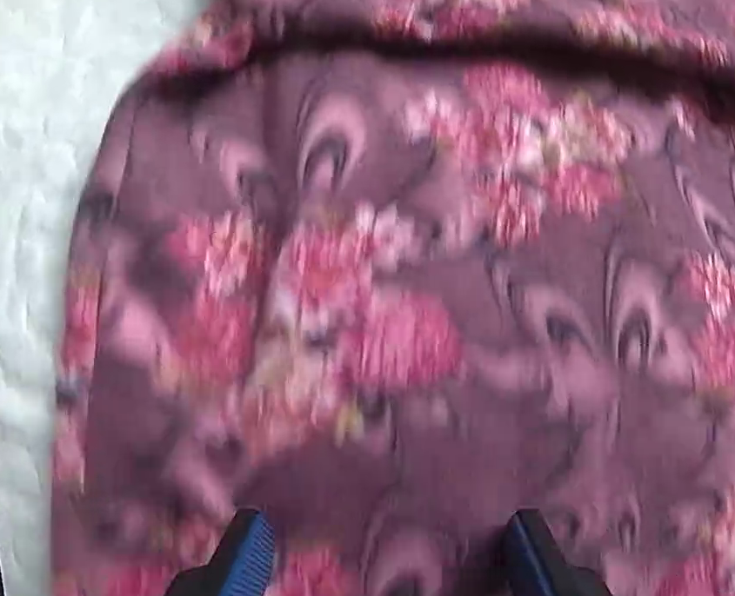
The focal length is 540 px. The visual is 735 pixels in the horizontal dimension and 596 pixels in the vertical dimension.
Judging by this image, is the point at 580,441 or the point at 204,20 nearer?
the point at 580,441

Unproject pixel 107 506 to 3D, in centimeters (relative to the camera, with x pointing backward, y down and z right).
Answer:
(-11.4, 4.9, -6.6)

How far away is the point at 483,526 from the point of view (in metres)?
0.11

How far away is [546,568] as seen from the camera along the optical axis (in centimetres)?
8.3

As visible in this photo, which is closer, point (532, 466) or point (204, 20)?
point (532, 466)

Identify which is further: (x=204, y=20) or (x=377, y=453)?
(x=204, y=20)

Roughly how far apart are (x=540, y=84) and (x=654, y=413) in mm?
102

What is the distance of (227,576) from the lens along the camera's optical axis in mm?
83

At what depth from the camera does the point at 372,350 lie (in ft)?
0.40

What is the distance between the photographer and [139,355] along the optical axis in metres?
0.12

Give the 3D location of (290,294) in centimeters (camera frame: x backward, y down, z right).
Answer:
(-12.7, -0.1, -1.8)

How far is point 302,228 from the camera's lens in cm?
13.3

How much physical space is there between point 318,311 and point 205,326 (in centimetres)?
2.8

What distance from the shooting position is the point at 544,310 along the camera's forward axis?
12.6cm

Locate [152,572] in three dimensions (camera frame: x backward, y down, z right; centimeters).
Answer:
(-10.6, 6.2, -5.2)

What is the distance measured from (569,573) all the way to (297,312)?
82 mm

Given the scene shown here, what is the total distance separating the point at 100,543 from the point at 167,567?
0.066ft

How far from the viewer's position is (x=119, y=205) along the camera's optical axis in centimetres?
13.7

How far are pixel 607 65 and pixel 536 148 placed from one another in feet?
0.16

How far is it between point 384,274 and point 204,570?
0.253 feet

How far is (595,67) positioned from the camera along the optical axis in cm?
15.2
